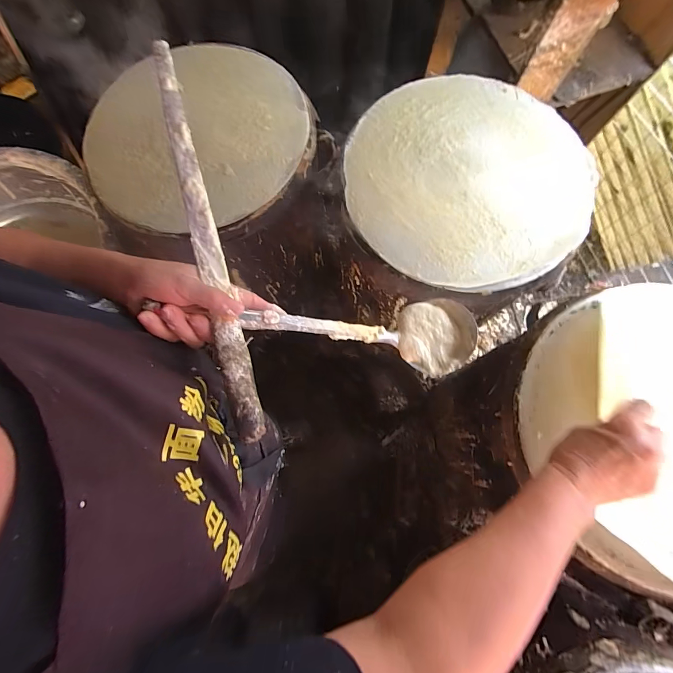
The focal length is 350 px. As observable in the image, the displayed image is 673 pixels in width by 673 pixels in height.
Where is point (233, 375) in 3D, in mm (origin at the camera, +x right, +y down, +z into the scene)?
(-95, 36, 326)

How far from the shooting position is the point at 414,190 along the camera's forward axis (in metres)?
0.52

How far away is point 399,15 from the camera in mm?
1018

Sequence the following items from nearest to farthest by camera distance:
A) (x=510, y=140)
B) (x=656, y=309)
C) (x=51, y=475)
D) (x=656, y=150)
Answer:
(x=51, y=475) → (x=656, y=309) → (x=510, y=140) → (x=656, y=150)

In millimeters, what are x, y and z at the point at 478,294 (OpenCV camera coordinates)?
(201, -60, 497)

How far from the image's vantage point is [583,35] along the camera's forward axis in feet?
2.06

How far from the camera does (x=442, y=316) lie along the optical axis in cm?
44.1

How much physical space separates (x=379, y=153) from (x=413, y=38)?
0.82 m

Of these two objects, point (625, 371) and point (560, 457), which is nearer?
point (560, 457)

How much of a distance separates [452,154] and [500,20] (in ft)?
2.05

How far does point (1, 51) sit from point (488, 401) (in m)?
2.31

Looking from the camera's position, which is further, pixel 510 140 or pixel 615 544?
pixel 510 140

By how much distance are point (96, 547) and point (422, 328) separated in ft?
1.20

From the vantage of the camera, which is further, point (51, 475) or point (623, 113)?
point (623, 113)

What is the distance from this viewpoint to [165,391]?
292 mm

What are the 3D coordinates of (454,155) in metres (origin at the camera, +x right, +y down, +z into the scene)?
(0.180, -0.277, 0.538)

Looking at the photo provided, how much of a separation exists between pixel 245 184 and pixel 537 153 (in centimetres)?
44.8

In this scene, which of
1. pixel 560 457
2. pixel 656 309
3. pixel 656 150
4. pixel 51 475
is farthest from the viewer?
pixel 656 150

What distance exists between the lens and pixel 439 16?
39.14 inches

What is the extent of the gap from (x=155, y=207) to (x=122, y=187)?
0.07 meters

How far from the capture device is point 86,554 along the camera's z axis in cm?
18.7

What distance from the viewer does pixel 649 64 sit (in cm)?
82.1

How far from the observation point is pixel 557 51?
63.9cm
